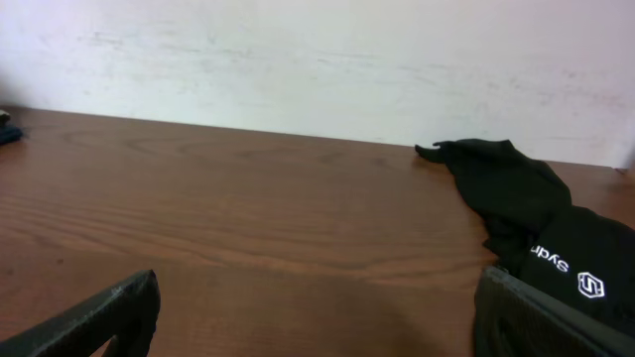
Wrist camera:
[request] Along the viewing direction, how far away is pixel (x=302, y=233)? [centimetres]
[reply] It's roughly 37.7 centimetres from the lens.
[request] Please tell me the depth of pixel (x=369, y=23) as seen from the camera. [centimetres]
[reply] The camera is 51.1 centimetres from pixel (x=369, y=23).
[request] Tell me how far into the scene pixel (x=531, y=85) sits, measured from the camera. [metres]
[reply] Looks like 0.539 metres.
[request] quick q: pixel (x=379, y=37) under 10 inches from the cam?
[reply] Nope
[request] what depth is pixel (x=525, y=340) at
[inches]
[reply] Estimated at 3.0 inches.
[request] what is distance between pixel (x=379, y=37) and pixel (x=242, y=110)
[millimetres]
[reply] Roughly 275 millimetres.
